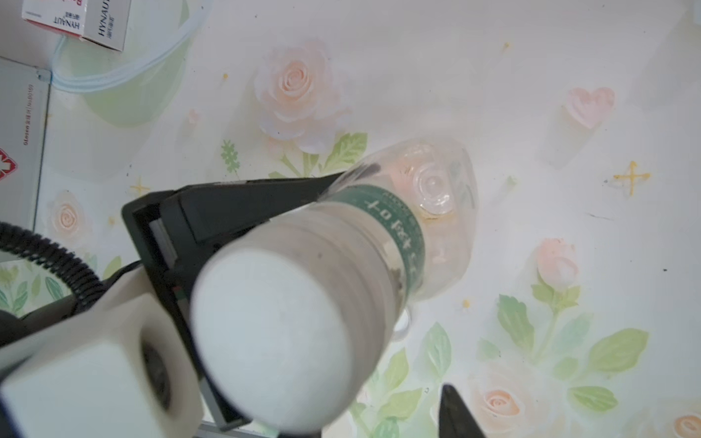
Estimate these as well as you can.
**Question:** please estimate depth for the surface at column 479, row 254
Use inches. Just the number.
**Answer:** 12.0

**Question:** Give me the depth of the surface at column 35, row 278. Use inches. Just the number.
**Answer:** 20.7

**Question:** Could you check which is nearer to the camera, the surface at column 169, row 219 or the surface at column 356, row 160?
**Answer:** surface at column 169, row 219

**Question:** Depth estimate for the surface at column 554, row 358, please. Use inches. Just the number.
**Answer:** 11.4

**Question:** Is the surface at column 260, row 201 more in the foreground than the surface at column 598, row 36?
**Answer:** Yes.

